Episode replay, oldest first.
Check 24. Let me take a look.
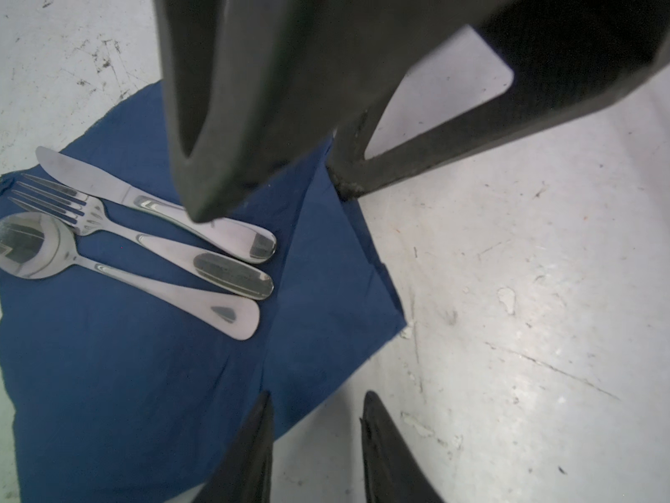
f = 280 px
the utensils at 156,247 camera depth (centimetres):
14
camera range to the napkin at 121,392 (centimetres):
13
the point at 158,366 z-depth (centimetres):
13
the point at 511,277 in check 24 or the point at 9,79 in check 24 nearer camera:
point at 511,277 in check 24
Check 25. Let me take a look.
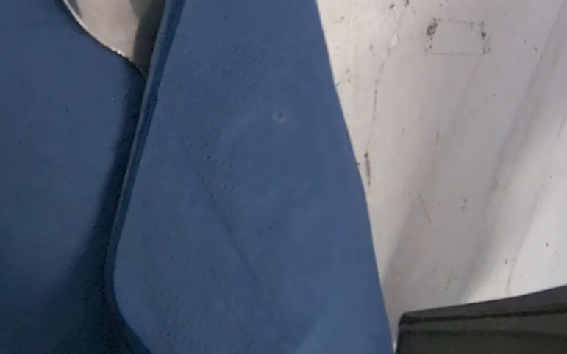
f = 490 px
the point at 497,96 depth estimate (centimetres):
25
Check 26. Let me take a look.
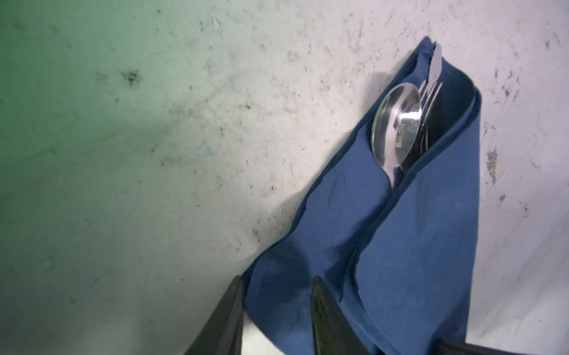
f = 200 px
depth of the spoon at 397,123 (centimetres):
11
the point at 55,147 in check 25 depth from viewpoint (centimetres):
9
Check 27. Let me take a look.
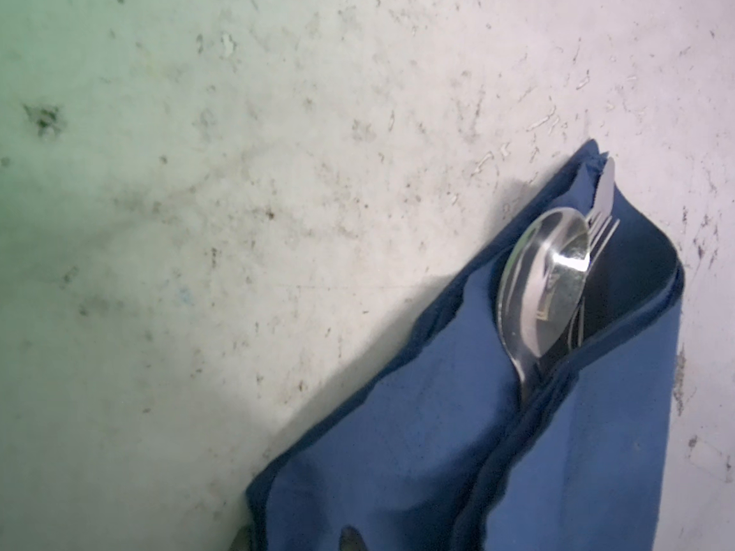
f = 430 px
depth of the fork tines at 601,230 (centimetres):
17
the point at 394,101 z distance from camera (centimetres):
13
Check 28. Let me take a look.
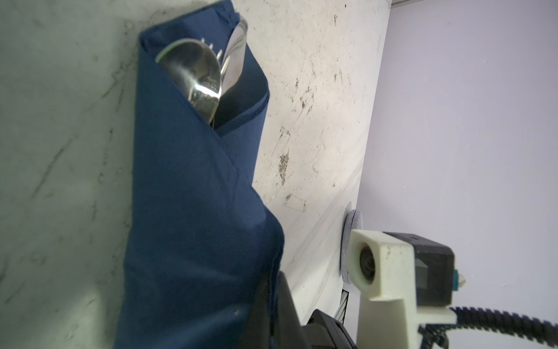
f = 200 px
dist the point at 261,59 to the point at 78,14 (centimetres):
9
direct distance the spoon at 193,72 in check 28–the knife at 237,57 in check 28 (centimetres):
3
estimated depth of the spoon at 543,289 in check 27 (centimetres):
14
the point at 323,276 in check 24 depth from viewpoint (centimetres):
13
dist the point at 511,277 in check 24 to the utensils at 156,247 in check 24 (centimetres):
16
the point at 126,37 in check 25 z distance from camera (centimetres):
10
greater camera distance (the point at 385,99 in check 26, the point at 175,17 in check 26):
point at 385,99 in check 26
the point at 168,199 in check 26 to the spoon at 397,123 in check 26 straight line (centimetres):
12
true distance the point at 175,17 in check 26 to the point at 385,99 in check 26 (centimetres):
11
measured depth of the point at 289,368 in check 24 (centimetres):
12
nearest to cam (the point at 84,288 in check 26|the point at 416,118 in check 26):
point at 84,288 in check 26
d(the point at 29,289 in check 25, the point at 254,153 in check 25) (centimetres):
6
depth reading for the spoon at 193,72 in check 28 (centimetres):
9
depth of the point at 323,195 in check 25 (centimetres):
13
